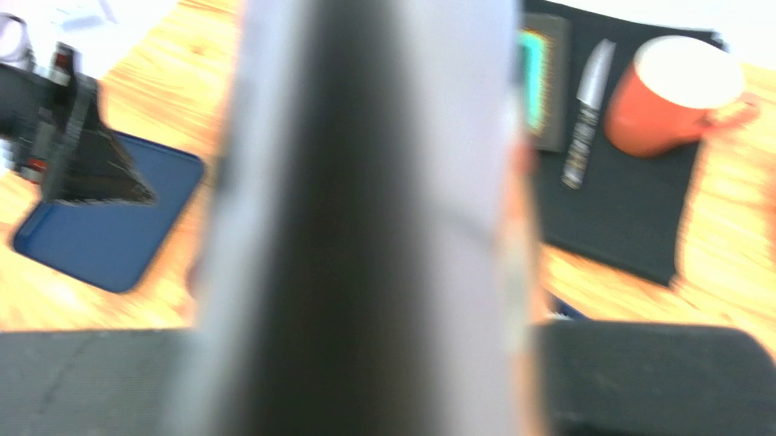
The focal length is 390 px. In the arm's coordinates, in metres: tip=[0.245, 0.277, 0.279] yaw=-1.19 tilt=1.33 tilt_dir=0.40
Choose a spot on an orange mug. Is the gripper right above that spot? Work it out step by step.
Orange mug: pixel (673, 95)
Going straight down, the gripper lands at: (407, 350)
Error right in the picture ≈ 0.257 m
Error up in the picture ≈ 0.208 m
Picture right, in the arm's axes = (cos(yaw), sin(yaw)) = (cos(-1.19), sin(-1.19)) = (0.372, -0.928)
Picture up, in the arm's axes = (-sin(yaw), cos(yaw)) = (0.928, 0.372)
Move = error right × picture right + error up × picture up = 0.257 × (0.372, -0.928) + 0.208 × (0.928, 0.372) = (0.289, -0.161) m
New position = tip + move = (0.245, 0.277) + (0.289, -0.161) = (0.534, 0.116) m
Length of the move = √(0.289² + (-0.161)²) = 0.331 m
Lined up (within 0.02 m)? 0.331 ≥ 0.02, so no
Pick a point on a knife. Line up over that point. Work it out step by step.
Knife: pixel (582, 113)
Going straight down, the gripper lands at: (407, 350)
Error right in the picture ≈ 0.219 m
Error up in the picture ≈ 0.267 m
Picture right, in the arm's axes = (cos(yaw), sin(yaw)) = (cos(-1.19), sin(-1.19)) = (0.372, -0.928)
Picture up, in the arm's axes = (-sin(yaw), cos(yaw)) = (0.928, 0.372)
Move = error right × picture right + error up × picture up = 0.219 × (0.372, -0.928) + 0.267 × (0.928, 0.372) = (0.329, -0.104) m
New position = tip + move = (0.245, 0.277) + (0.329, -0.104) = (0.574, 0.173) m
Length of the move = √(0.329² + (-0.104)²) = 0.345 m
Lined up to begin with (within 0.02 m)? 0.345 ≥ 0.02, so no
